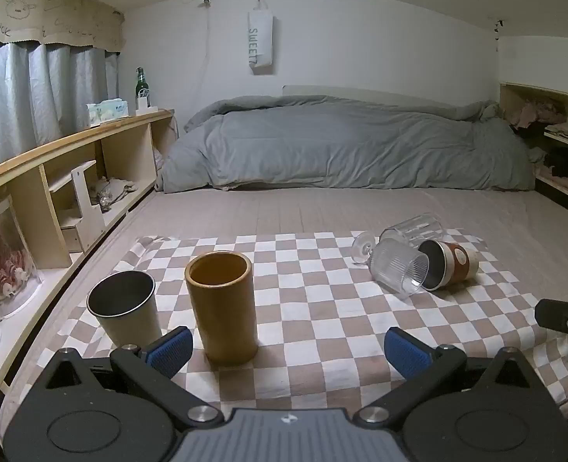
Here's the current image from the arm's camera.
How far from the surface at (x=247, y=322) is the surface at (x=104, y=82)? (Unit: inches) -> 55.8 inches.
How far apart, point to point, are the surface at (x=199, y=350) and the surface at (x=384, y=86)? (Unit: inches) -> 60.1 inches.
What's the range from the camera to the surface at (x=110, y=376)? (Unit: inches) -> 3.1 inches.
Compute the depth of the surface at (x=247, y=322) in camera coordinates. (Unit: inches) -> 11.6 inches.
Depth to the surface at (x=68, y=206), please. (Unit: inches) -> 29.3 inches.
